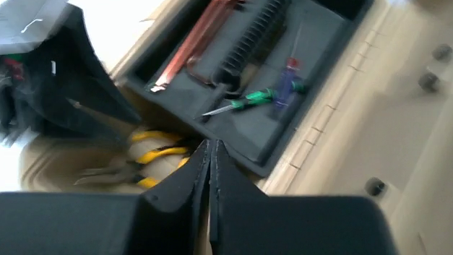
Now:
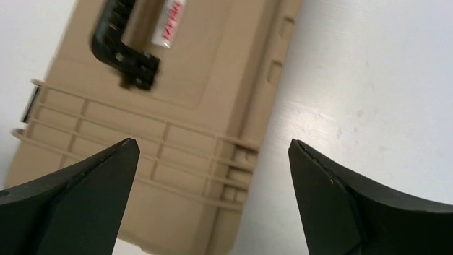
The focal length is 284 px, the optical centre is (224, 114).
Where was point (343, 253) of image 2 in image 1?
on the gripper
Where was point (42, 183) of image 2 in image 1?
on the gripper
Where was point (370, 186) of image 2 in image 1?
on the gripper
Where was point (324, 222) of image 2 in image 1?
on the gripper
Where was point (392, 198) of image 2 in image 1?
on the gripper
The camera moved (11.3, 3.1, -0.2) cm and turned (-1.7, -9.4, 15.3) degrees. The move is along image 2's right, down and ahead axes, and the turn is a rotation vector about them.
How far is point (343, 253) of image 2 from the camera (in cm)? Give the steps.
Match in image 1: it moves with the camera, so can't triangulate
Depth by eye ≈ 8.5 cm
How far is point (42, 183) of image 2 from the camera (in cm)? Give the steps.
Match in image 1: it moves with the camera, so can't triangulate
Depth by eye ≈ 8.8 cm
